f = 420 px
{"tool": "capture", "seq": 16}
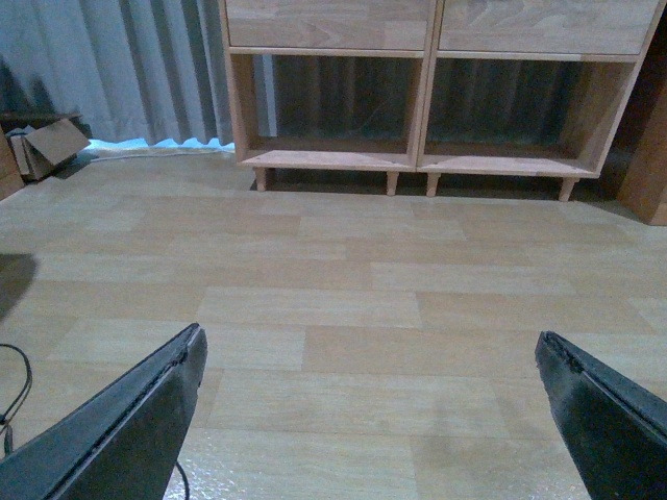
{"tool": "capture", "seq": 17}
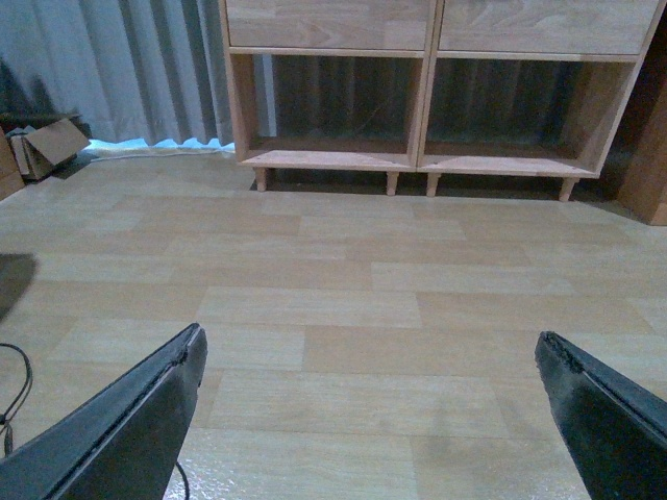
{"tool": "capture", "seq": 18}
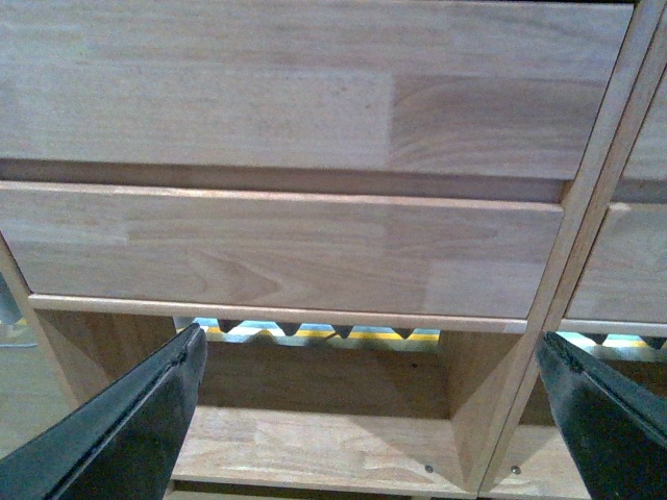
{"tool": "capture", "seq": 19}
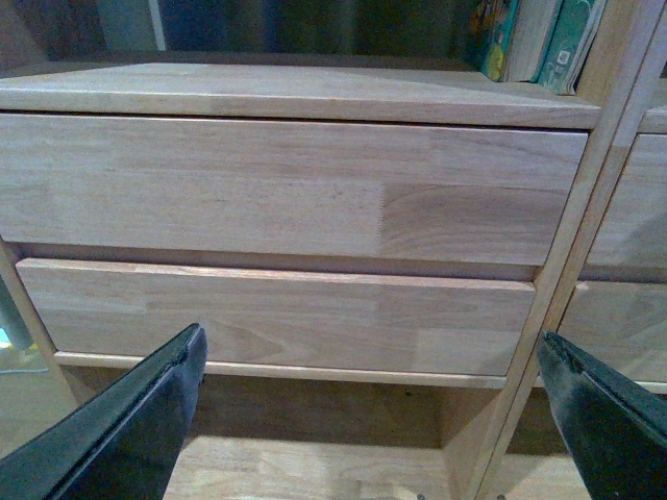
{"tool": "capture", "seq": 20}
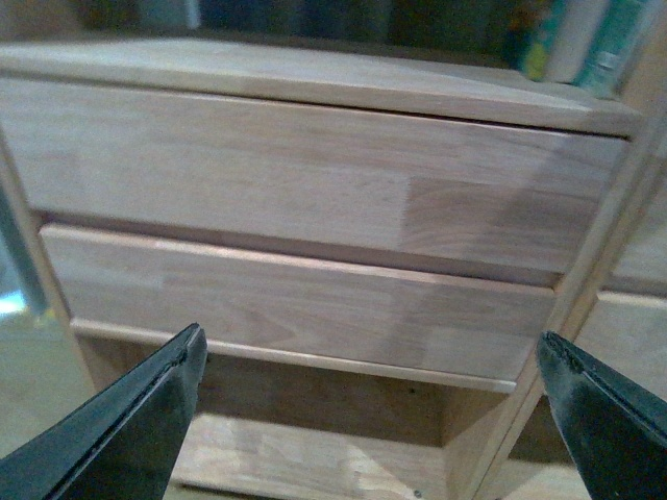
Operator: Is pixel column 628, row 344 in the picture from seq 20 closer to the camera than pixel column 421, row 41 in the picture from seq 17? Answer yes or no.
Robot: yes
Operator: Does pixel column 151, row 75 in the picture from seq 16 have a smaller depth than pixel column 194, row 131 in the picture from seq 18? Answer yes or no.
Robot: no
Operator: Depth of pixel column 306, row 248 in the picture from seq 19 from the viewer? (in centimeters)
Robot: ~42.1 cm
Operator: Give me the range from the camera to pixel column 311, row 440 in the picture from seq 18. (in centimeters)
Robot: ~74.9 cm
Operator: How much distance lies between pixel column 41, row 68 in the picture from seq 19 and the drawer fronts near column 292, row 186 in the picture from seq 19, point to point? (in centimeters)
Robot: ~32.1 cm
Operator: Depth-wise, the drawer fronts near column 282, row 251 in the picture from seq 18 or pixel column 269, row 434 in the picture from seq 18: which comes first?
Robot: the drawer fronts near column 282, row 251 in the picture from seq 18
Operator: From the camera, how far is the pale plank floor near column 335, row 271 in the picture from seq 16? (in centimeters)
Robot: ~103.5 cm
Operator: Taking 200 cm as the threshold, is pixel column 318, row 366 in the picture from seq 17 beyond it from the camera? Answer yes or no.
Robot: no
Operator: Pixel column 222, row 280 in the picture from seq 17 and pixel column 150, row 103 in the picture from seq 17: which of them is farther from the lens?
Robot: pixel column 150, row 103 in the picture from seq 17
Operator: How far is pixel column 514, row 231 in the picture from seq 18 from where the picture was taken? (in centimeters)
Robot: ~39.5 cm
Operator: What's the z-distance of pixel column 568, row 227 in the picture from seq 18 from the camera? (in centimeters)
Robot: ~39.1 cm
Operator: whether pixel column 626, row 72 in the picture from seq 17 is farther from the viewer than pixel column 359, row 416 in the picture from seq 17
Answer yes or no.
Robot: yes
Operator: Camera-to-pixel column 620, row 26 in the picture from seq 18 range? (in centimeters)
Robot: ~30.1 cm
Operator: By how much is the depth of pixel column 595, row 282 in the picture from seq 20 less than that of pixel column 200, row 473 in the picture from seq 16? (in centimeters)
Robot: 18.4 cm
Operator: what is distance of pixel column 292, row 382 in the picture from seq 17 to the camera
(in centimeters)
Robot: ~74.4 cm
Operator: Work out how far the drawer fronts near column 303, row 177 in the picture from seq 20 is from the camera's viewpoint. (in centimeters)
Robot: ~38.2 cm
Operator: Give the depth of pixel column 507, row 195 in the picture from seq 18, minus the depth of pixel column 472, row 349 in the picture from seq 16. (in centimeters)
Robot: -43.8 cm
